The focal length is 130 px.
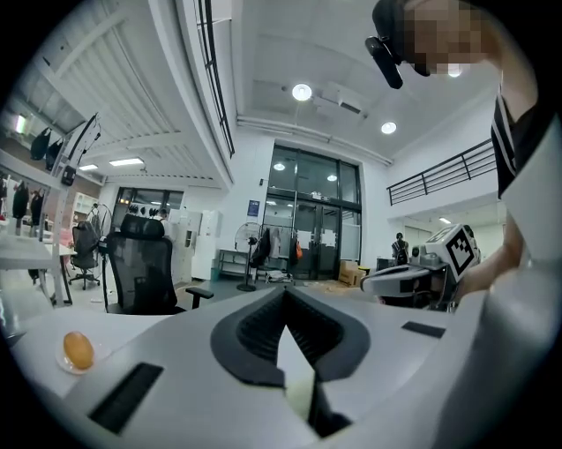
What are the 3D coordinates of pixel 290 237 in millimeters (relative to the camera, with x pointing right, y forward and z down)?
(285, 3891, 392)

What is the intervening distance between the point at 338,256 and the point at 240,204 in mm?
3424

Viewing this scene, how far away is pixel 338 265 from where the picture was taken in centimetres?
400.5

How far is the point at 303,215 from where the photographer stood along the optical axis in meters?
4.11

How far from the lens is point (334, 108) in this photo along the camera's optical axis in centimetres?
313.5

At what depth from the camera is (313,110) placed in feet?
11.08

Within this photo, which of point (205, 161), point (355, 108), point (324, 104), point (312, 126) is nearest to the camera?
point (205, 161)

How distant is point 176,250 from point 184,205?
132.9cm

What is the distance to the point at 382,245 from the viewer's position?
4.01 metres

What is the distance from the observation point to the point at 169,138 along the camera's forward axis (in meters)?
1.58

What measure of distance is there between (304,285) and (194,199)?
12.592 ft

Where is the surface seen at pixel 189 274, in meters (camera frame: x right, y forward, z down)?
(-2.177, 2.689, 1.200)

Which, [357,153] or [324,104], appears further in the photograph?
[357,153]

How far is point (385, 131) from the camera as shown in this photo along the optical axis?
3116 mm

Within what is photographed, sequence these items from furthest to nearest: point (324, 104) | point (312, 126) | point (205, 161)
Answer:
1. point (312, 126)
2. point (324, 104)
3. point (205, 161)

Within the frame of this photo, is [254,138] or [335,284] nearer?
[335,284]

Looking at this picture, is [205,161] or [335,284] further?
[335,284]

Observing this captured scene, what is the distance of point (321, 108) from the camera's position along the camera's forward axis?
3206 millimetres

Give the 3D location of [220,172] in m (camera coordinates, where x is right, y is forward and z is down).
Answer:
(-1.301, 2.589, -1.112)

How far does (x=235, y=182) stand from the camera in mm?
3631

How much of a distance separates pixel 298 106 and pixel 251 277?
521.9 centimetres

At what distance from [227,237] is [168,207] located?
226.4cm

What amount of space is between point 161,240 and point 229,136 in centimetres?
334.9
